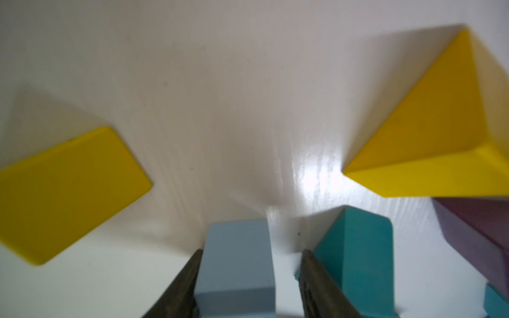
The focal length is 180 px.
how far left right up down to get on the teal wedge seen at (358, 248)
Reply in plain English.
Just 49 mm right and 16 mm up.
